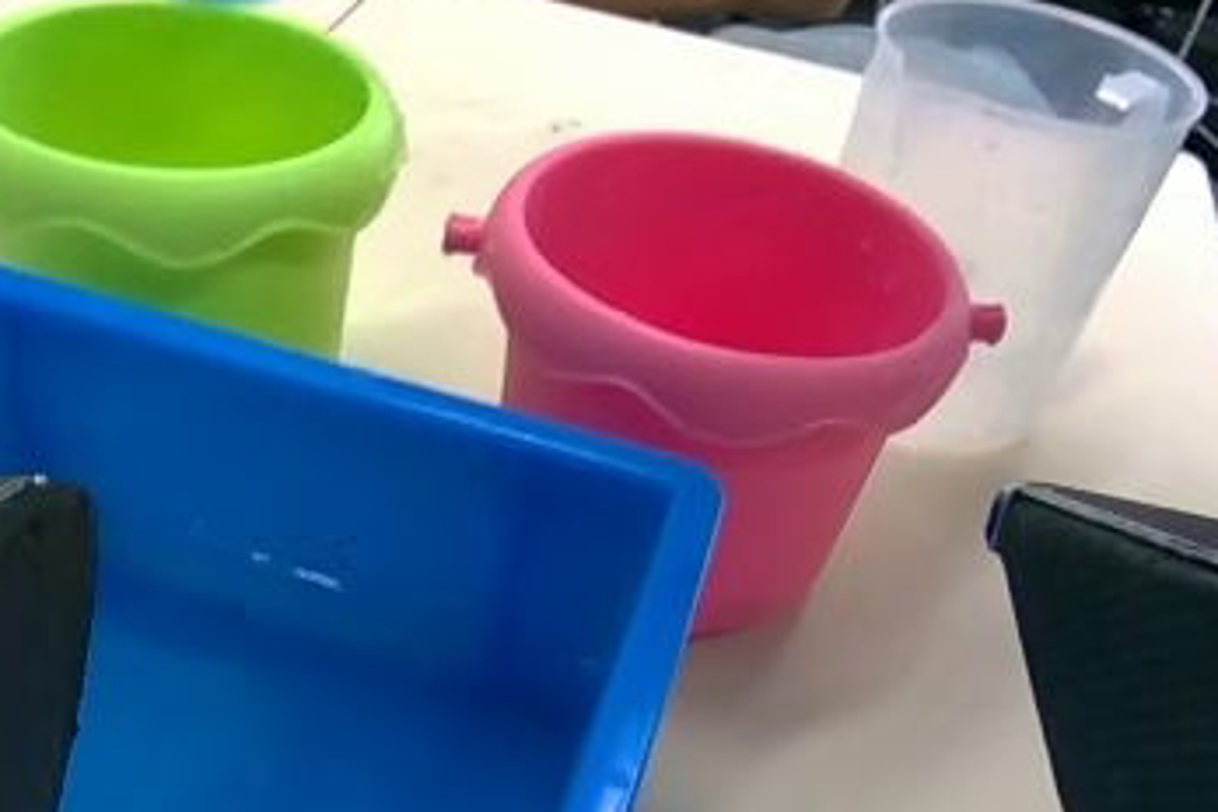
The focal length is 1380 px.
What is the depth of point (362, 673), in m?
0.309
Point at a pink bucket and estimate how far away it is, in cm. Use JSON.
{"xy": [722, 302], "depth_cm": 37.4}
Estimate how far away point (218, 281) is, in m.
0.328
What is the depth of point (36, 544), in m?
0.084
